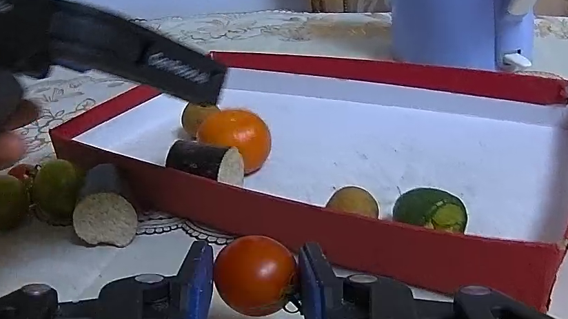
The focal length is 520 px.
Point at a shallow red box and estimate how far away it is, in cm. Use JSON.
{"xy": [399, 244], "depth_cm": 19.8}
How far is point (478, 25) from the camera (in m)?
0.43
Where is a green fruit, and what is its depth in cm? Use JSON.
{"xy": [430, 210], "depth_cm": 21.0}
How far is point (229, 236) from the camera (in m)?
0.26
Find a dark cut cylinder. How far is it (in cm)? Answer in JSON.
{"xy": [203, 162], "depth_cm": 26.9}
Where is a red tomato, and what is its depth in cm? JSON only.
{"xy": [256, 275], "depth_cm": 12.7}
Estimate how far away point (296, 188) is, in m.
0.30
